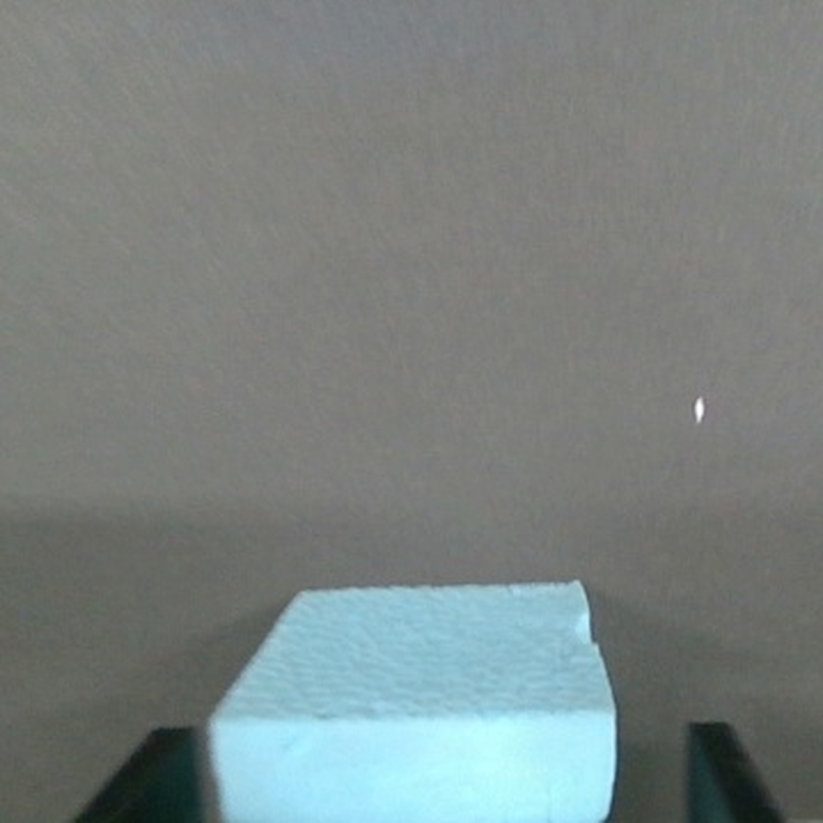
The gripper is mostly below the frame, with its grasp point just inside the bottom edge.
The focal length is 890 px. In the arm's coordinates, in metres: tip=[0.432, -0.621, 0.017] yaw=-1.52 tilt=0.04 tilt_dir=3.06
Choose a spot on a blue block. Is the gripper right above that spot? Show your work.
Blue block: at (416, 789)
Going straight down, the gripper lands at: (446, 788)
Gap right in the image ≈ -0.002 m
Gap up in the image ≈ 0.017 m
Image right, in the arm's axes = (cos(yaw), sin(yaw)) = (cos(-1.52), sin(-1.52)) = (0.051, -0.999)
Image up, in the arm's axes = (-sin(yaw), cos(yaw)) = (0.999, 0.051)
Move = gap right × image right + gap up × image up = -0.002 × (0.051, -0.999) + 0.017 × (0.999, 0.051) = (0.017, 0.003) m
Target = tip + move = (0.432, -0.621) + (0.017, 0.003) = (0.449, -0.618) m
Distance to move = √(0.017² + 0.003²) = 0.017 m
Lined up (within 0.02 m)? 0.017 < 0.02, so yes
